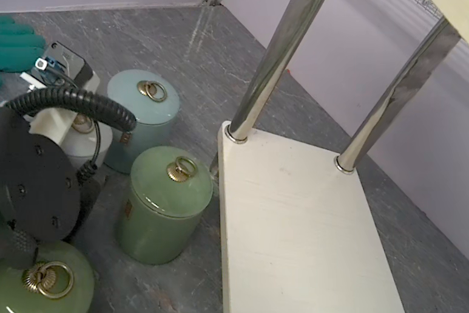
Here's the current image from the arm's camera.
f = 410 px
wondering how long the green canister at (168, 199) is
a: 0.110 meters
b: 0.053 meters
a

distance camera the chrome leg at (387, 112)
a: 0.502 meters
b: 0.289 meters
a

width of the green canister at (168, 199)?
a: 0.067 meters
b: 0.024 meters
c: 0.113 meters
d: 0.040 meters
a

